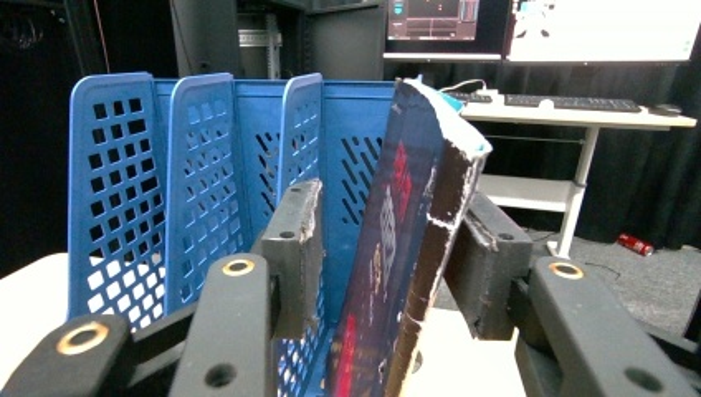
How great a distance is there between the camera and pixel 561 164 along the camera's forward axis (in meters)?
1.736

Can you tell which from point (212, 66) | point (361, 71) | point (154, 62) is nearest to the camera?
point (154, 62)

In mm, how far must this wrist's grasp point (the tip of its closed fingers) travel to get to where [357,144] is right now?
210

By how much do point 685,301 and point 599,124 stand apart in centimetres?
92.0

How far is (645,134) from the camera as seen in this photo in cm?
163.8

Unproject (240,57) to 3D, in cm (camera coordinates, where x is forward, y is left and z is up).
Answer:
(136.8, 41.7, 53.9)

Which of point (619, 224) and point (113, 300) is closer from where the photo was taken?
point (113, 300)

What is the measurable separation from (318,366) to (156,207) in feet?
0.729

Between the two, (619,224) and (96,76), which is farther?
(619,224)

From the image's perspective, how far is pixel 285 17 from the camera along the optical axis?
5.860ft

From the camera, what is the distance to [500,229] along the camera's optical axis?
7.9 centimetres

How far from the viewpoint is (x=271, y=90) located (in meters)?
0.315

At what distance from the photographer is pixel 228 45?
1334 millimetres

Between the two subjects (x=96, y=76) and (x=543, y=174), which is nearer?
(x=96, y=76)

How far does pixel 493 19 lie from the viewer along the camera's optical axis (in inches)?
57.82

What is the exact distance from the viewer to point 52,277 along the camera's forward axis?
1.624ft

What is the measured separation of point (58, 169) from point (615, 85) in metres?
2.265

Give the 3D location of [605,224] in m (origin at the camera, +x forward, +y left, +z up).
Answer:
(1.840, -1.321, -0.134)

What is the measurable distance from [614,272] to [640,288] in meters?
0.126

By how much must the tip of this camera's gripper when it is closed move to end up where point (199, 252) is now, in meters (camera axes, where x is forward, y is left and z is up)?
(0.179, 0.131, -0.037)

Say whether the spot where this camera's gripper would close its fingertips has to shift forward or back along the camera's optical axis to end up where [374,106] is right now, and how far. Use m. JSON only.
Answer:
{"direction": "forward", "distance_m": 0.188}

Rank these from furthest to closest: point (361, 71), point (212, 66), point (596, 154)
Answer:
point (596, 154), point (361, 71), point (212, 66)

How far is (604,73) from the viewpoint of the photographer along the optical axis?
1595mm

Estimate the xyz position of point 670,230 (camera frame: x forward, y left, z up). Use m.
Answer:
(1.796, -1.615, -0.164)

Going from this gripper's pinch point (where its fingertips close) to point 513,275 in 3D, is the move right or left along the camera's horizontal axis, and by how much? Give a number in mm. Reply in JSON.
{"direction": "right", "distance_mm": 26}

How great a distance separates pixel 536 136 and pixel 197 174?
1777mm

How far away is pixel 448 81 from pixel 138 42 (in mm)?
1333
